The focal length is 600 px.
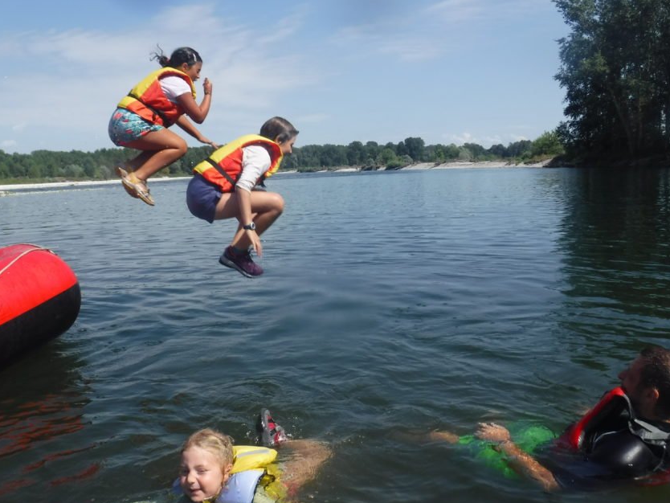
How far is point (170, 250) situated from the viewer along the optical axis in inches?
723

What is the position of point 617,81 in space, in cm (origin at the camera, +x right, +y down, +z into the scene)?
(2761, -1666, 6046)

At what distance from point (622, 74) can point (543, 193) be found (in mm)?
34336

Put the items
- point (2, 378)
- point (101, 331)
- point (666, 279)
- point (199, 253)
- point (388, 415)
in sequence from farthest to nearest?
1. point (199, 253)
2. point (666, 279)
3. point (101, 331)
4. point (2, 378)
5. point (388, 415)

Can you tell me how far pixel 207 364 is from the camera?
26.1 feet

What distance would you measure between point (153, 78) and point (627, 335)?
7058mm

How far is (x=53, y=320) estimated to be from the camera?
8.37 m

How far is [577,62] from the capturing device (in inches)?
2513

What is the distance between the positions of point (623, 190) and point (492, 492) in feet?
104

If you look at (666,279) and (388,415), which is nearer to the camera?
(388,415)

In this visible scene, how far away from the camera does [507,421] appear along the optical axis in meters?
6.18

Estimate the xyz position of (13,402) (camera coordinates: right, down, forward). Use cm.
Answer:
(-379, 178, 697)

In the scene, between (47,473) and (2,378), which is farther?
(2,378)

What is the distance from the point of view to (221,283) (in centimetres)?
1312

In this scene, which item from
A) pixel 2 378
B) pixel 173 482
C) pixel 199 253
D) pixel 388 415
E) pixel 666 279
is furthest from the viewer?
pixel 199 253

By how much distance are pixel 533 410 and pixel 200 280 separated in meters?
8.68

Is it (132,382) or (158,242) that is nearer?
(132,382)

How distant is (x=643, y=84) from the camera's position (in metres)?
57.1

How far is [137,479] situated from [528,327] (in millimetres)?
6054

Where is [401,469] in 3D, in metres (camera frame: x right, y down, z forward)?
(0.57, 1.91, 5.35)

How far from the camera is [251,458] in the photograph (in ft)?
15.5

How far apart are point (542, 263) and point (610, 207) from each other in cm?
1287

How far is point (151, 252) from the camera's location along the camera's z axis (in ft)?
58.8
